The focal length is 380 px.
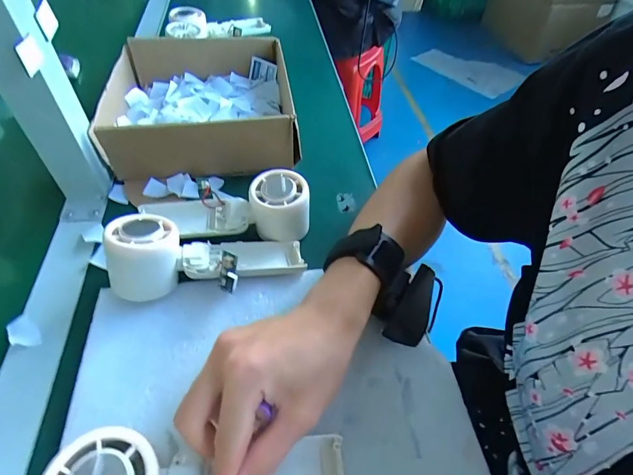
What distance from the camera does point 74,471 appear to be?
0.20 m

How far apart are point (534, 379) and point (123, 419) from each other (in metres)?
0.28

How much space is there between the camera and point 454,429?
27.0 centimetres

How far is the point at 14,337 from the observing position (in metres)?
0.30

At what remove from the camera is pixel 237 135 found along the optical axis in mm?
393

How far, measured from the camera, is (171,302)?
32.5 centimetres

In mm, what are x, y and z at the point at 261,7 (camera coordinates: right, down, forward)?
(-166, -694, 1135)

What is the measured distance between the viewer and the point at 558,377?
23.9 centimetres

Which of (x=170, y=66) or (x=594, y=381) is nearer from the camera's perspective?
(x=594, y=381)

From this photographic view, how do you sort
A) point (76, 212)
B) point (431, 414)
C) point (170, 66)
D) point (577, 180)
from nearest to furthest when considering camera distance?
point (577, 180), point (431, 414), point (76, 212), point (170, 66)

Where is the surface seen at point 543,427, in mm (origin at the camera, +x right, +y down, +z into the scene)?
(151, 126, 249)

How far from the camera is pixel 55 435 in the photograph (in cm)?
26.2

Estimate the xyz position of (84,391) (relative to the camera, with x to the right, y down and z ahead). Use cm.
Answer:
(-17.2, 11.4, 27.9)

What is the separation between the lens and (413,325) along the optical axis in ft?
0.97

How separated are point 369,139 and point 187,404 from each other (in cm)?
158.9

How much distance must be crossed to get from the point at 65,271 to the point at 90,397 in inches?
4.96

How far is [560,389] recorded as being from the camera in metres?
0.24

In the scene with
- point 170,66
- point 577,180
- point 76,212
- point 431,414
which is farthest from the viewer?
point 170,66

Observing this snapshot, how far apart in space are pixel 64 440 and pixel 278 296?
0.588ft

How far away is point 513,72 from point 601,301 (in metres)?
2.45

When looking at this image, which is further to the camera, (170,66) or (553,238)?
(170,66)

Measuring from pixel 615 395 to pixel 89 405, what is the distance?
1.140 ft

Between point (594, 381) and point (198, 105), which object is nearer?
point (594, 381)
